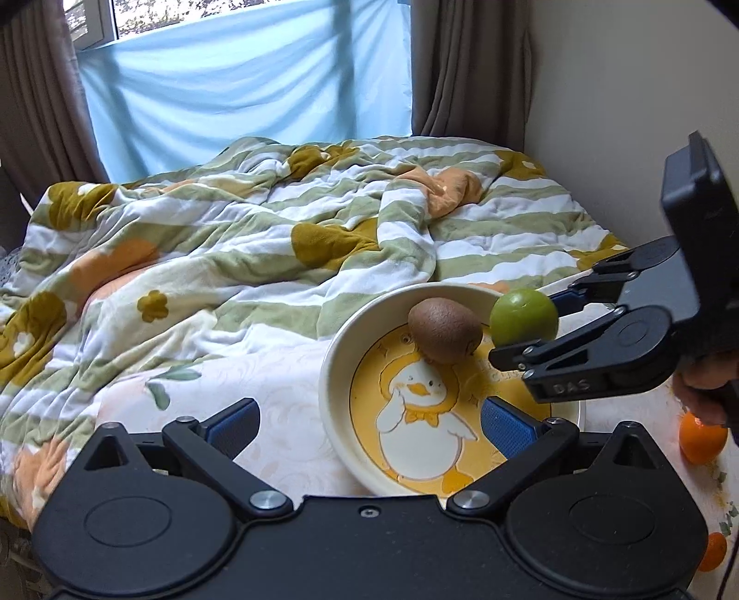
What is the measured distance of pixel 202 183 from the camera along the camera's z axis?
790 mm

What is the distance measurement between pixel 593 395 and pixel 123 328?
2.215 ft

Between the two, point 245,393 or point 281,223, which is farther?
point 281,223

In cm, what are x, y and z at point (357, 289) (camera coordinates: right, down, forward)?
(-2.0, -5.0, 51.9)

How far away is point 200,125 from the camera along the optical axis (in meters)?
1.06

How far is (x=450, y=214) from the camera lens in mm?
760

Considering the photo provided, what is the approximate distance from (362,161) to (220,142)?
0.67 metres

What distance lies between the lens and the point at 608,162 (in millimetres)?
751

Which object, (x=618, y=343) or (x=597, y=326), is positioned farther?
(x=597, y=326)

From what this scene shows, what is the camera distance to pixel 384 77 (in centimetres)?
111.2

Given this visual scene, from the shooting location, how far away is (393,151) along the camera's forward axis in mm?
980

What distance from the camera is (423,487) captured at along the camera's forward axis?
0.688 ft

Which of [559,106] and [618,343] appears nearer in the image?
[618,343]

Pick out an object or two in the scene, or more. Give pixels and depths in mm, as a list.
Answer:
- cream bowl [339,369]: 251 mm
- brown kiwi [444,330]: 251 mm
- green fruit [523,316]: 221 mm
- striped quilt [230,240]: 661 mm
- white floral tablecloth [276,393]: 268 mm

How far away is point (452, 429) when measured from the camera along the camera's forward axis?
237 millimetres

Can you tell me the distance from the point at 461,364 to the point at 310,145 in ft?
3.27

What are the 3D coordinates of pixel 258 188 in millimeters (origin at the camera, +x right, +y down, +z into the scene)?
(-298, -360, 839)

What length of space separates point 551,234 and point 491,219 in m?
0.15
